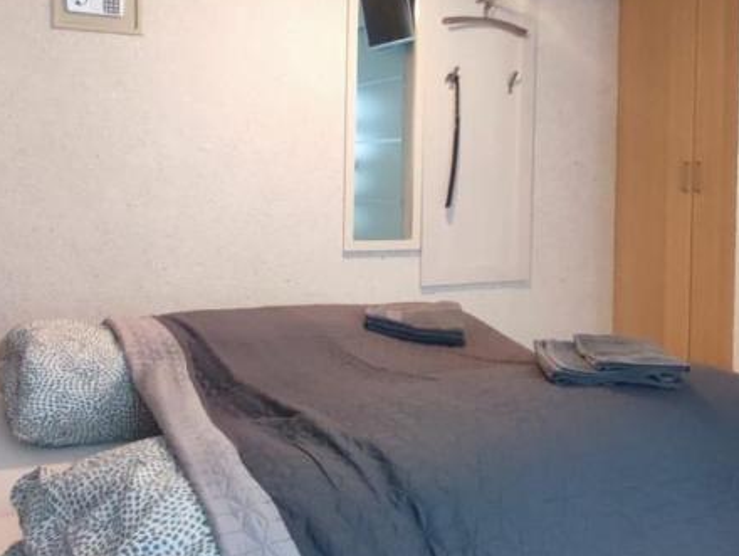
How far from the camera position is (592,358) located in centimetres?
156

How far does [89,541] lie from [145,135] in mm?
2216

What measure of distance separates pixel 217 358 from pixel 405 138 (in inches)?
78.4

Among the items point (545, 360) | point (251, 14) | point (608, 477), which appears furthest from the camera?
point (251, 14)

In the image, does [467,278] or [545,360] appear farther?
[467,278]

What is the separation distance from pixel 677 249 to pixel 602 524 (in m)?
2.70

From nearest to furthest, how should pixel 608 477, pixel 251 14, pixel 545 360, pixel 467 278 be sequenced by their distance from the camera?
pixel 608 477
pixel 545 360
pixel 251 14
pixel 467 278

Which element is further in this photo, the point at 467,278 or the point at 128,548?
the point at 467,278

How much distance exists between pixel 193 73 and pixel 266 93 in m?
0.31

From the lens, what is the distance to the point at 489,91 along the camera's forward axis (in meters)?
3.55

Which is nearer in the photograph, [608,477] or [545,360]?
[608,477]

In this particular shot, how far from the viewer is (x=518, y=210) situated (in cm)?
368

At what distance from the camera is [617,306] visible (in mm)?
3901

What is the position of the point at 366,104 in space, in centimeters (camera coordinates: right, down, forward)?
(-1, -80, 336)

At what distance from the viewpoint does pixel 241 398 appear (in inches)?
60.6

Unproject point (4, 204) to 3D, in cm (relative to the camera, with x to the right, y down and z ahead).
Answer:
(-134, -28, 276)

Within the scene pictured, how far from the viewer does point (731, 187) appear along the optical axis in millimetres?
3136

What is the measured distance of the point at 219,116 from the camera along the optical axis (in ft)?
9.99

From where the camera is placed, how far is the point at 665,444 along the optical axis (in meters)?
1.23

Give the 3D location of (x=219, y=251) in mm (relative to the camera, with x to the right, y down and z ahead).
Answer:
(-619, -122, 3109)

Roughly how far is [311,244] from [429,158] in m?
0.71

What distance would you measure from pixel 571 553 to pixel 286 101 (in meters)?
2.48

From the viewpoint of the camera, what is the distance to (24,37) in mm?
2717
